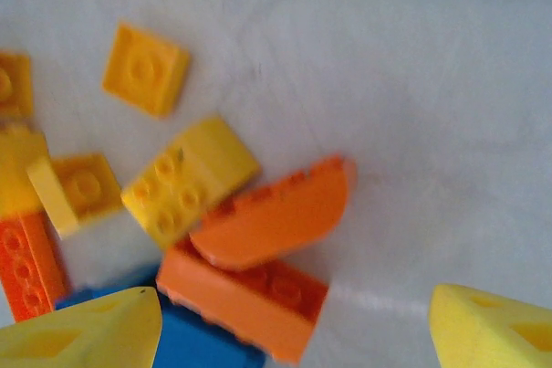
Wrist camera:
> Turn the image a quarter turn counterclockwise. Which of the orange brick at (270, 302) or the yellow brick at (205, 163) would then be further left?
the yellow brick
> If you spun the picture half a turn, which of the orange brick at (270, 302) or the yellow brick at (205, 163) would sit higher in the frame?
the orange brick
